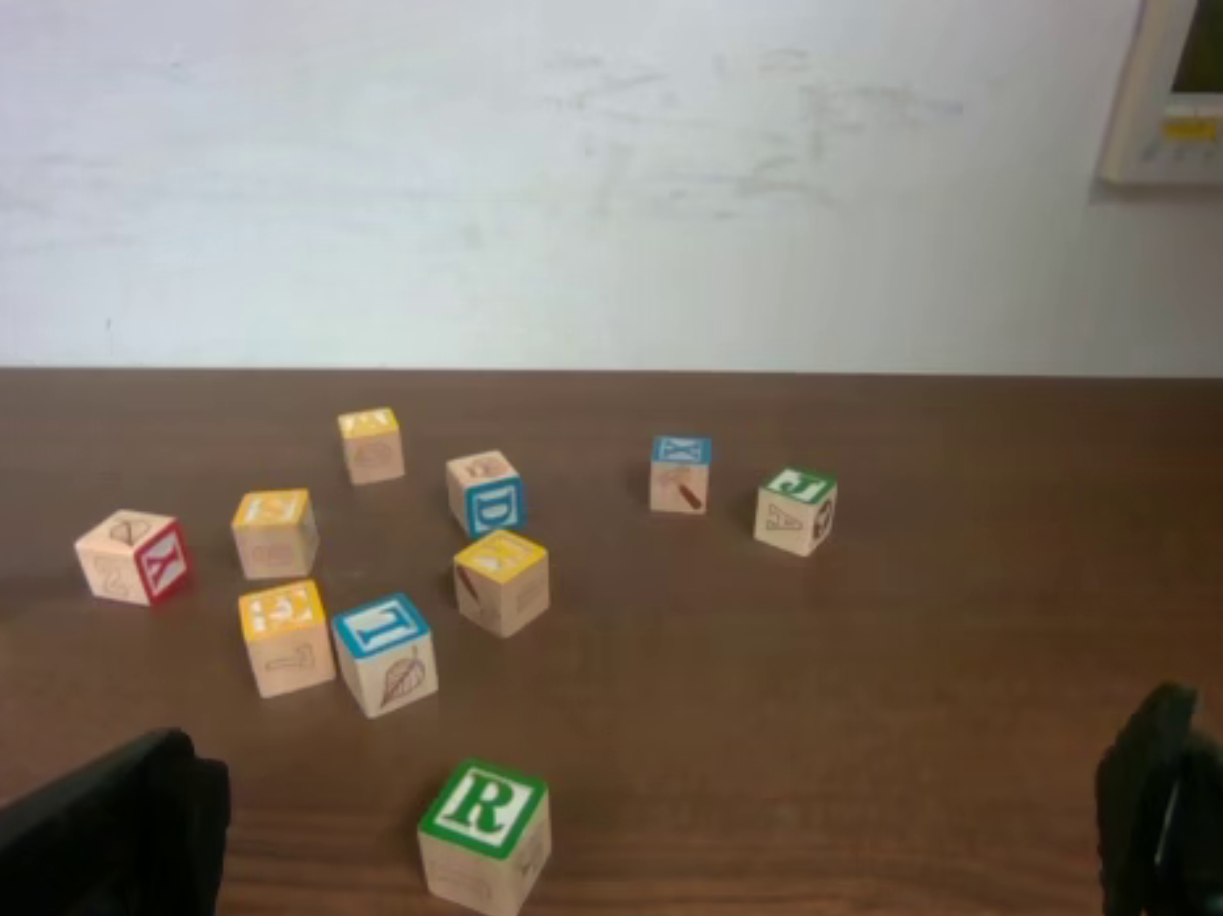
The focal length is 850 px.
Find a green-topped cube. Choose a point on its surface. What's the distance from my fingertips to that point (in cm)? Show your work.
Where the fingertips would meet: pixel (618, 782), depth ~ 9.5 cm
Green-topped cube: pixel (799, 494), depth ~ 42.1 cm
Forward = object depth - fingertip depth = 42.1 - 9.5 = 32.6 cm
Right of the fingertips ~ 8.9 cm
Down from the fingertips ~ -2.2 cm
Straight-line distance = sqrt(forward**2 + right**2 + down**2) = sqrt(32.6**2 + 8.9**2 + (-2.2)**2) = 33.9 cm
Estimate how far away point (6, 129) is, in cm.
54.0
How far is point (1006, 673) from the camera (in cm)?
35.4
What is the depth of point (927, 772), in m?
0.309
